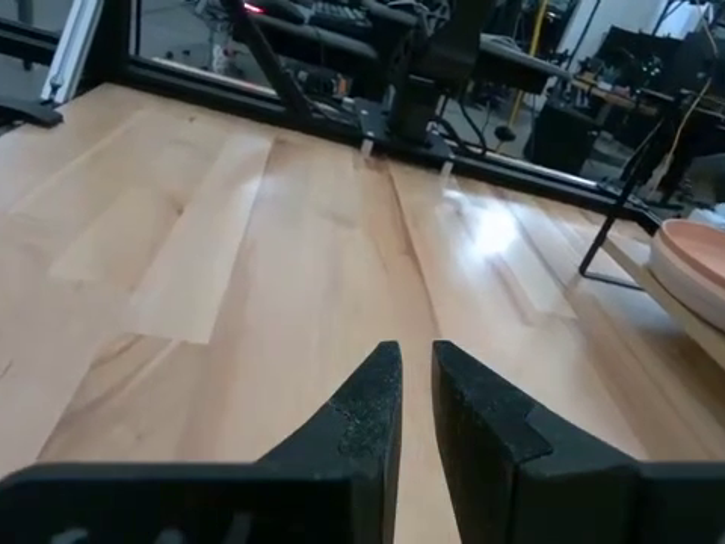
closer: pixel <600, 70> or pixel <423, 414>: pixel <423, 414>
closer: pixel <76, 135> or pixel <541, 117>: pixel <76, 135>
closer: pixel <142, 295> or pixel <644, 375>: pixel <142, 295>
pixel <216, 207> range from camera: 379 millimetres
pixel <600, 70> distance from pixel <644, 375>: 4572 millimetres
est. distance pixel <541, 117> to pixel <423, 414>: 3946 millimetres
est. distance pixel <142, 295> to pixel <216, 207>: 127 millimetres
